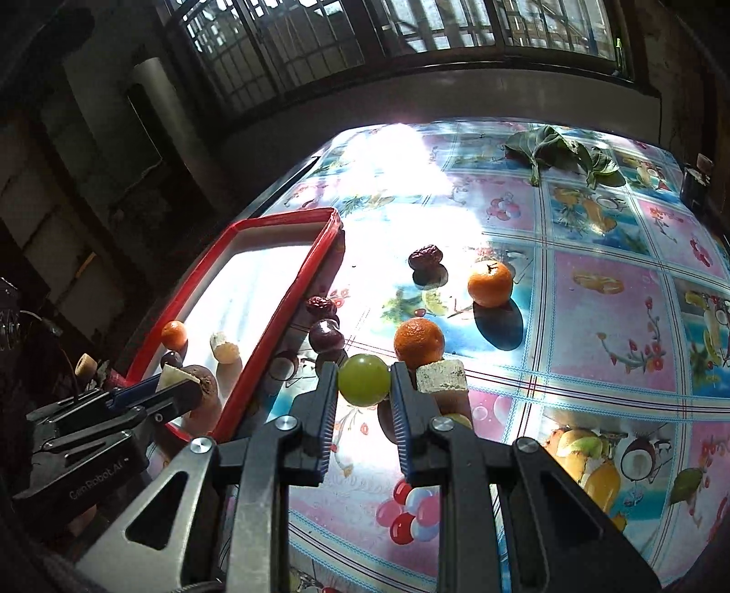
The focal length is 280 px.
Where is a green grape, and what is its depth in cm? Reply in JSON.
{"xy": [364, 379], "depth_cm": 11.3}
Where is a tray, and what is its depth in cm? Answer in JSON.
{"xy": [292, 292], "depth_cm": 25.1}
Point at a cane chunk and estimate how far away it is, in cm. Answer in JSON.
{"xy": [441, 374], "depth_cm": 15.5}
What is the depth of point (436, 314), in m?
0.219
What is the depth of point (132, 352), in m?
1.258
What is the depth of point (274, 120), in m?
1.363
